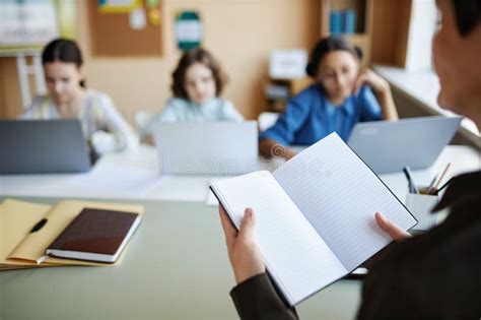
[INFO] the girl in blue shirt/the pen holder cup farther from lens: The girl in blue shirt
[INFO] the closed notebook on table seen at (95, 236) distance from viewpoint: 1.43 m
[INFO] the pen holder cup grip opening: 0.09 m
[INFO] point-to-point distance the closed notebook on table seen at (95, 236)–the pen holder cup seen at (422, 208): 0.67 m
